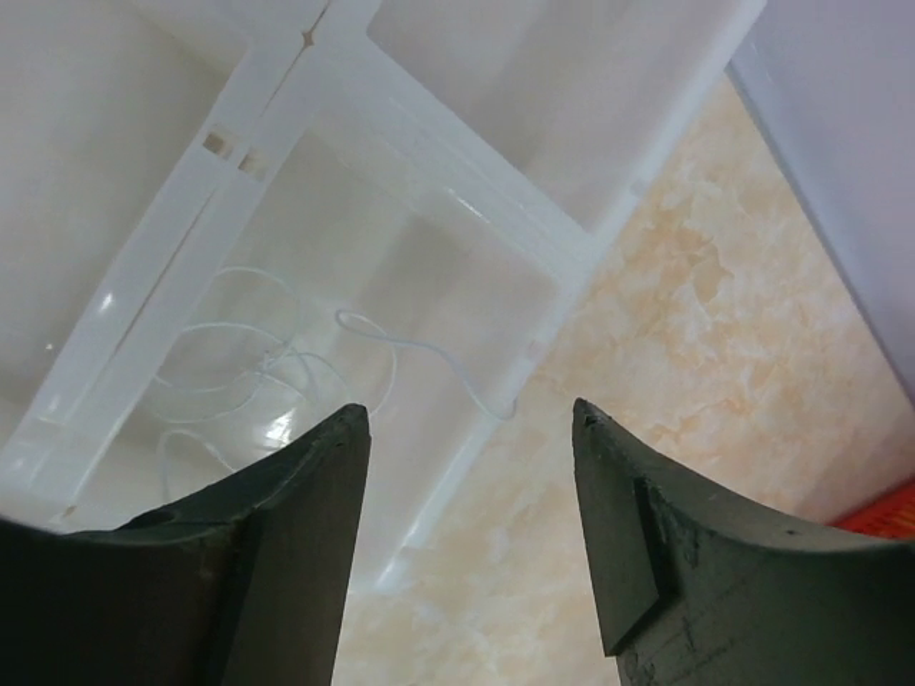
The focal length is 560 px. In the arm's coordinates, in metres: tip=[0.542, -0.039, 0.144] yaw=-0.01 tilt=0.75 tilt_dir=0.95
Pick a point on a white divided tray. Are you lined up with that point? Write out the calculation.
White divided tray: pixel (280, 213)
Going straight down, the gripper lands at: (348, 323)
Offset right in the image ≈ -0.025 m
Offset up in the image ≈ 0.049 m
Image right, in the arm's axes = (cos(yaw), sin(yaw)) = (cos(-0.01), sin(-0.01)) = (1.000, -0.010)
Image up, in the arm's axes = (-sin(yaw), cos(yaw)) = (0.010, 1.000)
Move = offset right * image right + offset up * image up = -0.025 * (1.000, -0.010) + 0.049 * (0.010, 1.000) = (-0.025, 0.049) m
Target = tip + move = (0.542, -0.039) + (-0.025, 0.049) = (0.517, 0.010) m
Length of the move = sqrt((-0.025)^2 + 0.049^2) = 0.055 m
Lined up (within 0.02 m)? 0.055 >= 0.02, so no
